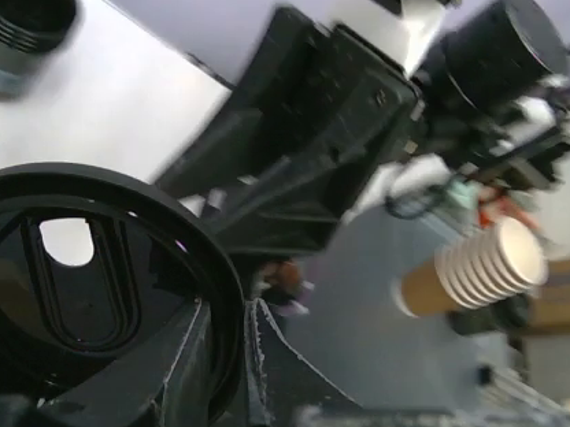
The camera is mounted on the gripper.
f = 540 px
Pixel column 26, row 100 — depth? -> 535 millimeters
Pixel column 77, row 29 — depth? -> 623 millimeters
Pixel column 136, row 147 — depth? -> 601 millimeters
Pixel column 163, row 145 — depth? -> 628 millimeters
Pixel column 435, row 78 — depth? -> 314 millimeters
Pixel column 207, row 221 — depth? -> 261 millimeters
